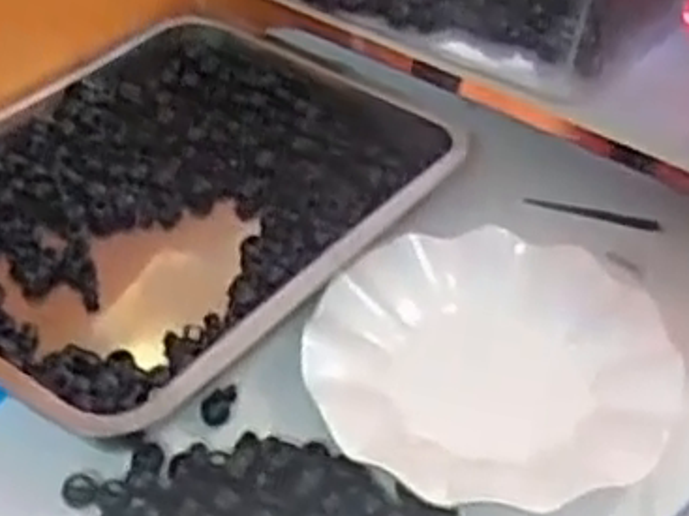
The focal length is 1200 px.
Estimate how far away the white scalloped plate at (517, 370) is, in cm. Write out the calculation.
Edges: (301, 368), (685, 368)
Real size ≈ 19.6 cm
Size in the image = 685 - 301 = 384 px
Distance from the camera = focal length × real size / size in the image = 1200 × 19.6 / 384 = 61.2 cm
